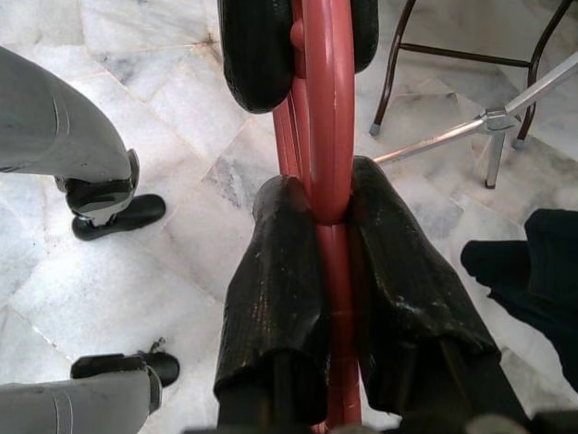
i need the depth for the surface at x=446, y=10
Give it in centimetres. About 118.3 cm
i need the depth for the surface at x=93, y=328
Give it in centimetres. About 73.2 cm
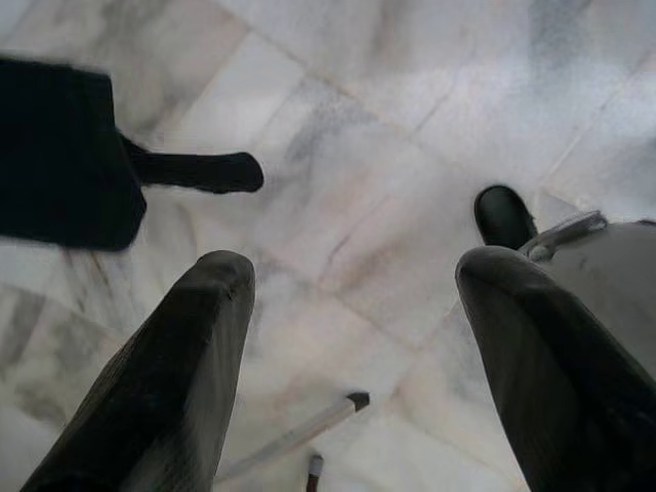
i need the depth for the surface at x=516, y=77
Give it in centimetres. About 60.0 cm
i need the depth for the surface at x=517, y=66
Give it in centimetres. About 59.7 cm
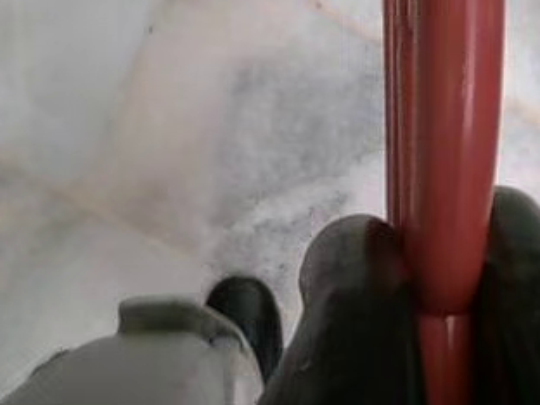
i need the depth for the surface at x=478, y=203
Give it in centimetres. About 6.9 cm
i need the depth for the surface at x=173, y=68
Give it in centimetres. About 65.0 cm
